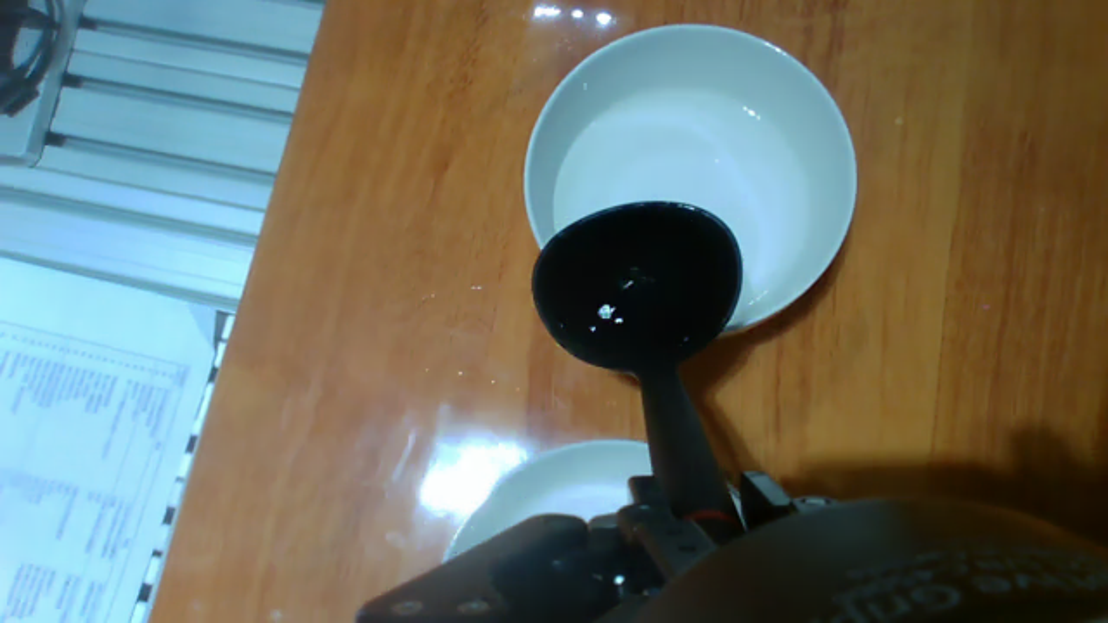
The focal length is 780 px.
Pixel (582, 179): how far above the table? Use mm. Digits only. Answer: 28
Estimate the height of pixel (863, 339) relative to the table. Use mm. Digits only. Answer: 0
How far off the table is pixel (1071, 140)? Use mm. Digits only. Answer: 0
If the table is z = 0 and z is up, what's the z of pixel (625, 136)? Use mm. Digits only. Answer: 25
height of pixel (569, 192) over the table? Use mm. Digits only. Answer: 31
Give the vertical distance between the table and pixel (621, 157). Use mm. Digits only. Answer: 22
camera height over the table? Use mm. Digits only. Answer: 486
